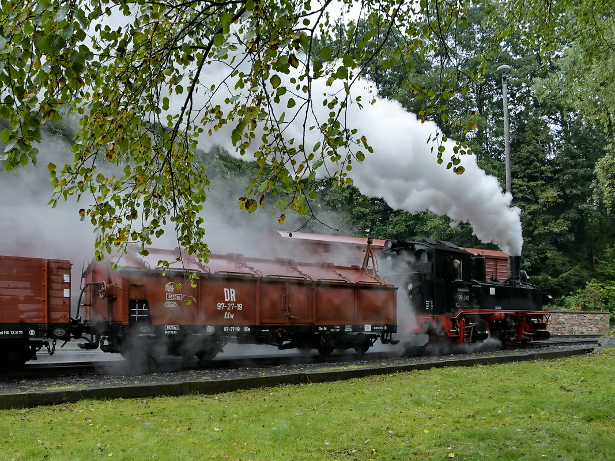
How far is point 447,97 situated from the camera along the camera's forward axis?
18.5 ft

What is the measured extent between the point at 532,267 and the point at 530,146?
25.8 ft

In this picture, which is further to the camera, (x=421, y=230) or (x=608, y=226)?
(x=608, y=226)

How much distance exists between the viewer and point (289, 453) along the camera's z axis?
5136 millimetres

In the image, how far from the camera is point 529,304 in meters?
17.7

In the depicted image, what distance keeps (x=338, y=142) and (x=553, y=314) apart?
80.1ft

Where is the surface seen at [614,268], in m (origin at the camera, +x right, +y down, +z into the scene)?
(19.08, 2.39, 32.93)

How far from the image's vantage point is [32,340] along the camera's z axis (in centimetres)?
1027

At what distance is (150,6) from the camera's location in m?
4.98

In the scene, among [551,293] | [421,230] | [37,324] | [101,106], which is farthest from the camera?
[551,293]

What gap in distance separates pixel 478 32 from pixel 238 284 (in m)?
31.5

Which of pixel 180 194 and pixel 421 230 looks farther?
pixel 421 230

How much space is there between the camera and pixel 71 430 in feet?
18.8

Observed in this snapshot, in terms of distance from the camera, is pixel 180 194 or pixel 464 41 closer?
pixel 180 194

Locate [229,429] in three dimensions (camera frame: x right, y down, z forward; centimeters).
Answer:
(-88, 224, 592)

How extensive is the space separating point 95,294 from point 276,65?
29.3ft

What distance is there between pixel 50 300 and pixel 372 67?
7.37 metres

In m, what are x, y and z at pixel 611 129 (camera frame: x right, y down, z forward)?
(17.73, -5.89, 30.83)

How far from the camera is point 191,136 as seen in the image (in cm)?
596

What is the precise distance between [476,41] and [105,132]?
35365 millimetres

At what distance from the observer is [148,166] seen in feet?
17.8

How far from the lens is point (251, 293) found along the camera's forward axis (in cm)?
1180

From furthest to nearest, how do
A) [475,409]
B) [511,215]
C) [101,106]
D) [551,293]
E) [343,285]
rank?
[551,293] → [511,215] → [343,285] → [475,409] → [101,106]
